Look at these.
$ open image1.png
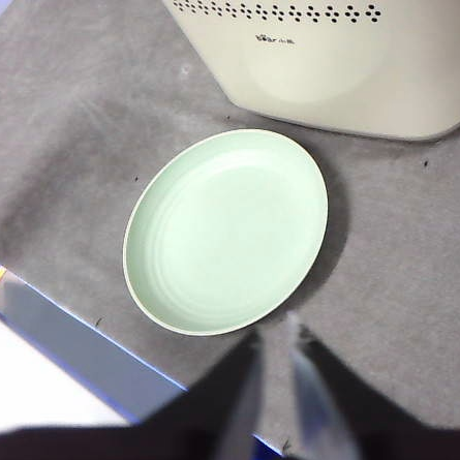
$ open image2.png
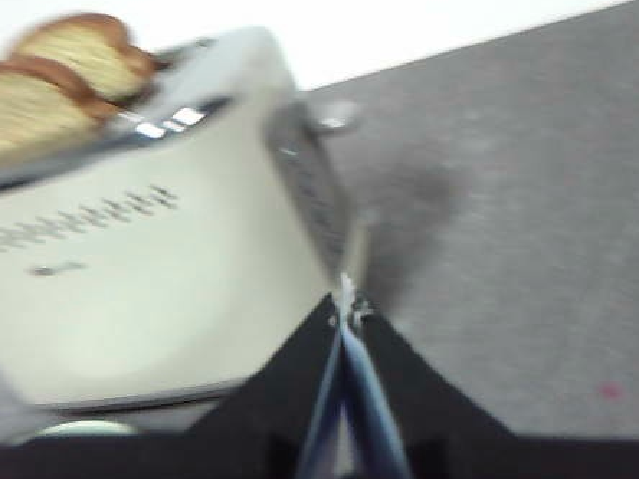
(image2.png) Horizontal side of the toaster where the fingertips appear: right
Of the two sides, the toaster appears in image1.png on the right.
